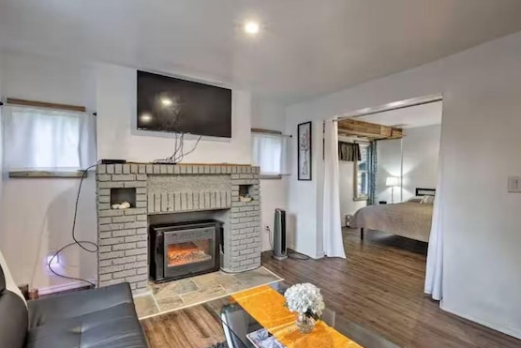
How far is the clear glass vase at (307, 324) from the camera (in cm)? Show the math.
Endpoints: (296, 323), (316, 323)
Real size: about 11.2 cm
Apparent size = 316 - 296 = 20 px
Focal length: about 280 px
Distance from the camera = focal length * real size / apparent size = 280 * 11.2 / 20 = 156.8 cm
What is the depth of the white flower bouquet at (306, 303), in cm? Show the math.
Endpoints: (285, 301), (324, 301)
Real size: about 21.1 cm
Apparent size = 324 - 285 = 39 px
Distance from the camera = focal length * real size / apparent size = 280 * 21.1 / 39 = 151.5 cm
